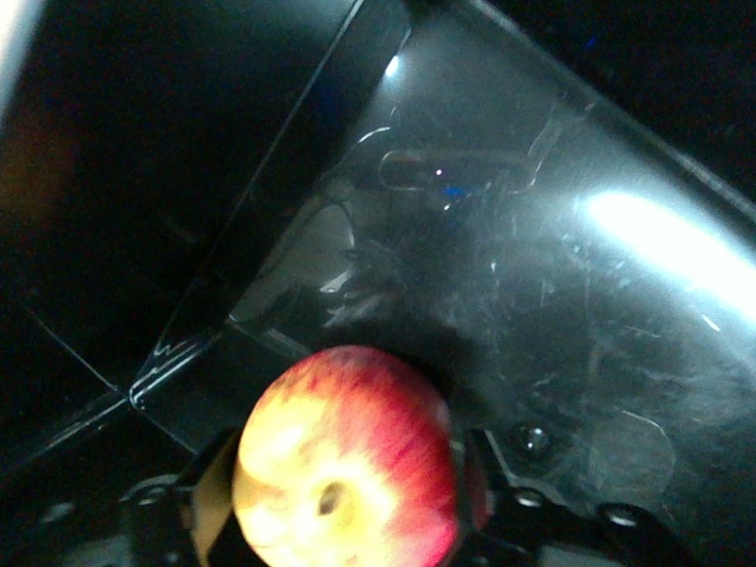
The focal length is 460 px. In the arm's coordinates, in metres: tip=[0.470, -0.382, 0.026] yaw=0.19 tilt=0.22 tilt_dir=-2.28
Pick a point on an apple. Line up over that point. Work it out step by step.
Apple: at (349, 454)
Going straight down, the gripper lands at: (353, 461)
Offset right in the image: about 0.008 m
Offset up in the image: about 0.025 m
Image right, in the arm's axes = (cos(yaw), sin(yaw)) = (cos(0.19), sin(0.19)) = (0.982, 0.189)
Image up, in the arm's axes = (-sin(yaw), cos(yaw)) = (-0.189, 0.982)
Move = offset right * image right + offset up * image up = 0.008 * (0.982, 0.189) + 0.025 * (-0.189, 0.982) = (0.003, 0.026) m
Target = tip + move = (0.470, -0.382) + (0.003, 0.026) = (0.473, -0.356) m
Length of the move = sqrt(0.003^2 + 0.026^2) = 0.026 m
Lined up before the move (within 0.02 m)? 0.026 >= 0.02, so no
